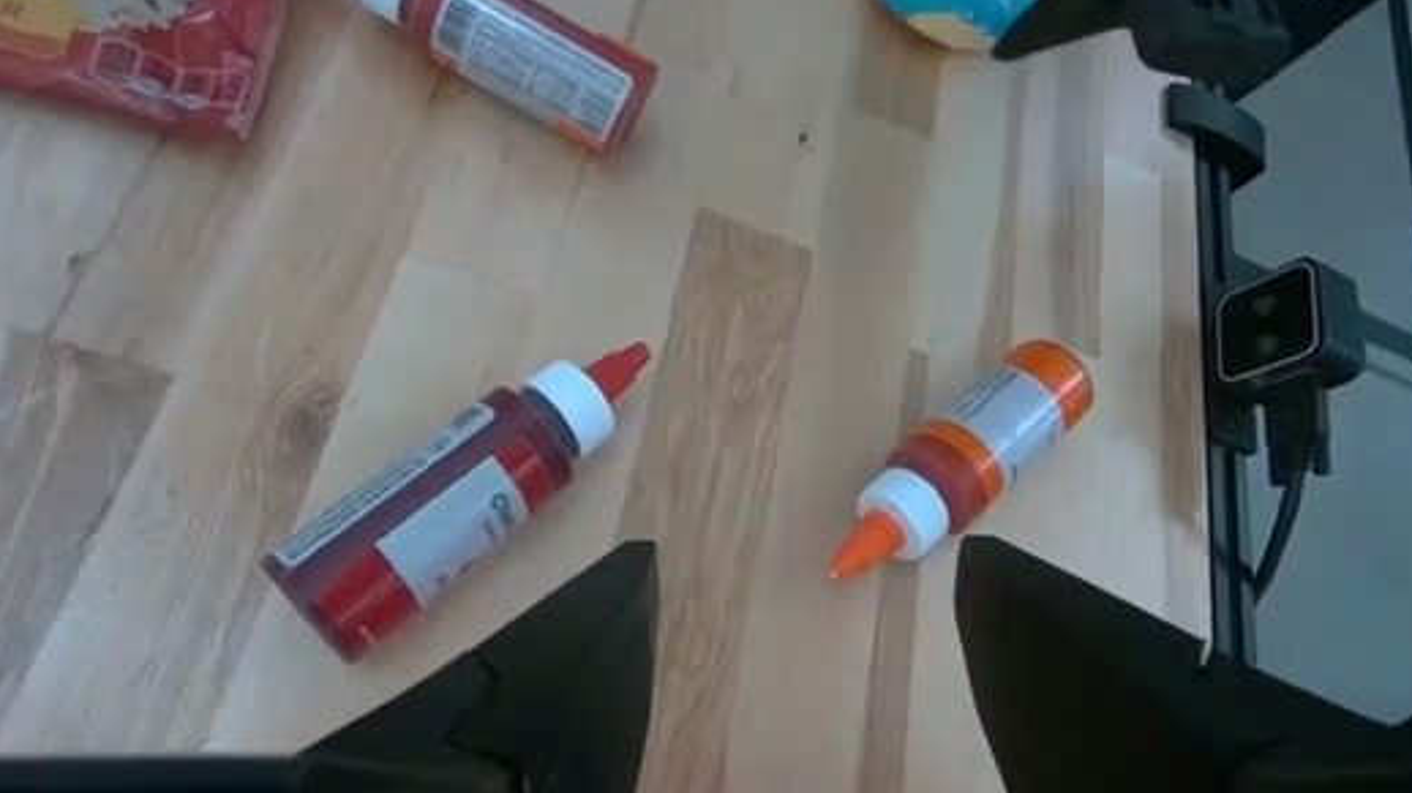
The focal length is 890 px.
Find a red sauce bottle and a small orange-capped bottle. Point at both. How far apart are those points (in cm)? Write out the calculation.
Red sauce bottle: pixel (366, 565), depth ≈ 21.4 cm
Small orange-capped bottle: pixel (960, 459), depth ≈ 28.5 cm
Gap in the image plane ≈ 16.4 cm
Depth gap = 28.5 − 21.4 = 7.1 cm
Distance = √(gap in the image plane² + depth gap²) = √(16.4² + 7.1²) = 17.9 cm
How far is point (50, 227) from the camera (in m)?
0.246
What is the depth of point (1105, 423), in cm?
35.4
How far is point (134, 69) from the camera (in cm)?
25.5
